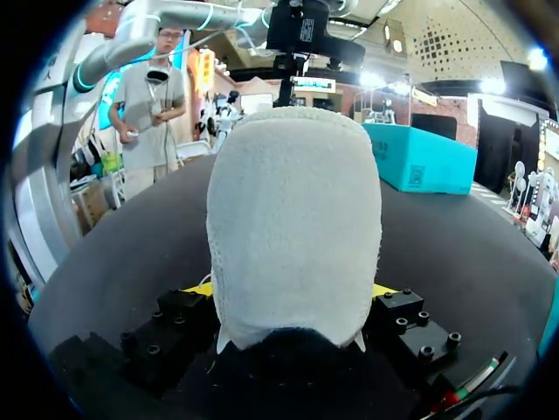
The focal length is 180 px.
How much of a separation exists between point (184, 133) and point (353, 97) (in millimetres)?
5177

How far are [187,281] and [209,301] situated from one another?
0.279 feet

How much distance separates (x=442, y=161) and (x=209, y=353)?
51.0 centimetres

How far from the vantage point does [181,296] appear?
0.070 m

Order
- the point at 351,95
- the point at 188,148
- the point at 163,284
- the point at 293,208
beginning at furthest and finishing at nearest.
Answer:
1. the point at 351,95
2. the point at 188,148
3. the point at 163,284
4. the point at 293,208

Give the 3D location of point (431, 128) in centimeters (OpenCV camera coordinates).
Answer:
(435.7, -270.0, 400.5)

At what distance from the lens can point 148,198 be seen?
1.079ft

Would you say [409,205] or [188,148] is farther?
[188,148]

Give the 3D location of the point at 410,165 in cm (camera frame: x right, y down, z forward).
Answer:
(24.6, -10.2, 31.6)

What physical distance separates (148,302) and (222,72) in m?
6.466

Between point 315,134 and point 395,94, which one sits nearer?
point 315,134

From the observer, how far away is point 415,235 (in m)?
0.201

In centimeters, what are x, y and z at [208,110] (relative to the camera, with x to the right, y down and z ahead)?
(-198.9, -248.8, 355.4)

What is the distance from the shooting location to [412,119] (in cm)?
426.8

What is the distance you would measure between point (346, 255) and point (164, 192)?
1.439 ft

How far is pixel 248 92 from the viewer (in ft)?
16.822

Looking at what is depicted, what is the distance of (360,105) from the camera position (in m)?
4.941

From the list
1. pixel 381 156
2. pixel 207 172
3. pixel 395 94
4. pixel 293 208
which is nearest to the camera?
pixel 293 208

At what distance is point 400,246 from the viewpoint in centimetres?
18.5

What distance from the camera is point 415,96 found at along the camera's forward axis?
3945mm

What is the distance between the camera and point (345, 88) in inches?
195.31

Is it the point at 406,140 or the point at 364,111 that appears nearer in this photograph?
the point at 406,140

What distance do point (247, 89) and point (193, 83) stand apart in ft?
7.576
